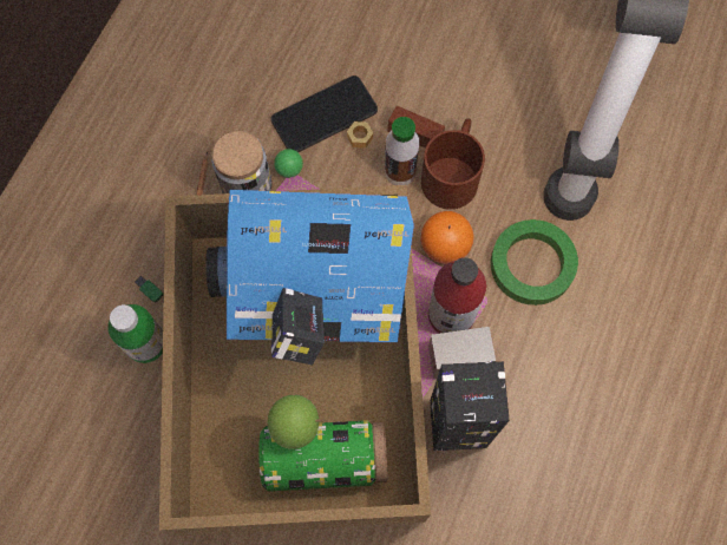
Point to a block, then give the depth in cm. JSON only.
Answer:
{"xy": [460, 348], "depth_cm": 113.6}

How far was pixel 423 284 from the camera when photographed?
4.024 ft

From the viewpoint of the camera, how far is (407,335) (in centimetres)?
108.0

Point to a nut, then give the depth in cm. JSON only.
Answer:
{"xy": [360, 127], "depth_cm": 129.3}

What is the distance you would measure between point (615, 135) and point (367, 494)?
20.81 inches

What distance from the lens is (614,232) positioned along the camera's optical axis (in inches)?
49.20

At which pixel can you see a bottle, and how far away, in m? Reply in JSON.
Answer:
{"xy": [457, 296], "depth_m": 1.069}

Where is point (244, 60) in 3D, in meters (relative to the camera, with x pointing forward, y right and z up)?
(1.341, -0.174, 0.310)

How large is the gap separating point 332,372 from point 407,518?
22.5 cm

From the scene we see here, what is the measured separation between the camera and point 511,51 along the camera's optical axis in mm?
1344

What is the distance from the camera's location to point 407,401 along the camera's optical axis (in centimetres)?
115.3

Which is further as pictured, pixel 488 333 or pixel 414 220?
pixel 414 220

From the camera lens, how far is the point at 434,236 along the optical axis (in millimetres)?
1185

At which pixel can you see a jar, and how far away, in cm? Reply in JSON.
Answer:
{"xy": [241, 163], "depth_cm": 117.2}

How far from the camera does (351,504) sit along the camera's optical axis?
1.131 metres

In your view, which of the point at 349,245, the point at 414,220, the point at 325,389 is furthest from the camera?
the point at 414,220

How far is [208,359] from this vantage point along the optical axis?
1.192 meters

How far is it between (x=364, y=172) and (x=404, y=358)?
273 millimetres

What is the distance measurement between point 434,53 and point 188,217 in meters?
0.447

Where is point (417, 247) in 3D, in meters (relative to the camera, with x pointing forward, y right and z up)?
(1.245, 0.073, 0.034)
